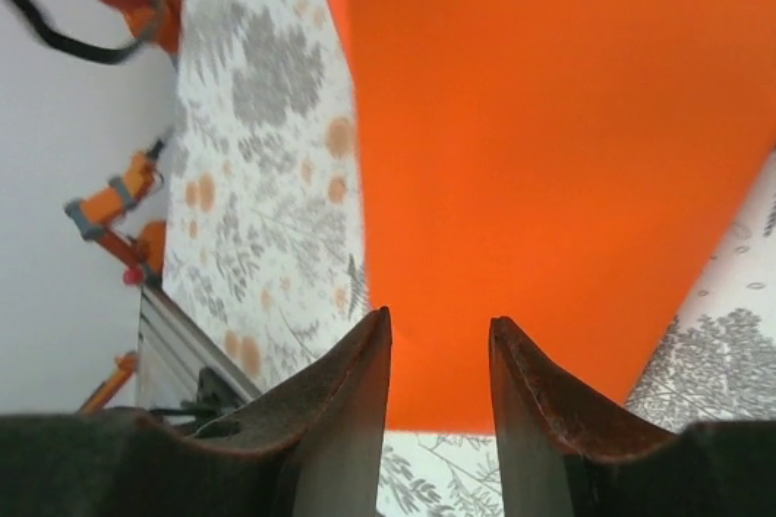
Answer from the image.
Prompt: Robot, how far forward along the gripper's axis is the orange paper at (583, 72) from your fingertips? Write numbers in words.
Response: eleven centimetres

Prompt: is the orange paper at (583, 72) more right than the gripper fingers
Response: yes

